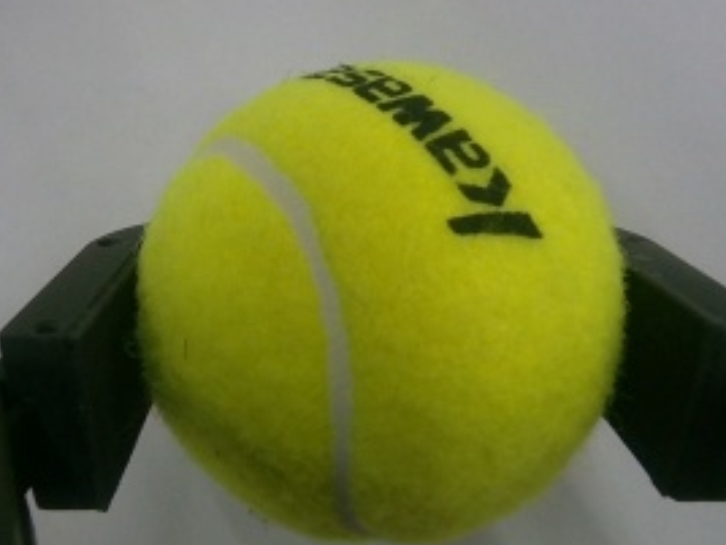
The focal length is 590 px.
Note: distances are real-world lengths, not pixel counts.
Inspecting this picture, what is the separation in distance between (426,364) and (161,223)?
4.1cm

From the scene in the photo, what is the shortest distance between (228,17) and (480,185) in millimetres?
98

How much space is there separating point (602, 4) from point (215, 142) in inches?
4.45

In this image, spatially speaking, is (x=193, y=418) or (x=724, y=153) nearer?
(x=193, y=418)

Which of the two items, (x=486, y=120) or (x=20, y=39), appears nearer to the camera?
(x=486, y=120)

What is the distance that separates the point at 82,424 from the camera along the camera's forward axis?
0.230ft

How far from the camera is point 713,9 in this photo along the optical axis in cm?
14.7

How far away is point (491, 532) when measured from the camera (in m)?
0.123

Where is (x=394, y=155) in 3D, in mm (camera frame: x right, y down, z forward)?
(3, -14, 69)

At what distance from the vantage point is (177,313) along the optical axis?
0.244 ft

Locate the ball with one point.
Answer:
[377,302]

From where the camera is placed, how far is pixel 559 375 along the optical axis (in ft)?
0.229

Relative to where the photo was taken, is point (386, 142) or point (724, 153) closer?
point (386, 142)

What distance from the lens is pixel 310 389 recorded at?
0.219 feet

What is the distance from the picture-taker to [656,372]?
0.276ft

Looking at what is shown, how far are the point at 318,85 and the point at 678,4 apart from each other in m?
0.114

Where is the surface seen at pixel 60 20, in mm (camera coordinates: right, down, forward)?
(-74, -61, 138)

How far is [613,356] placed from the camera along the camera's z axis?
8.0 centimetres
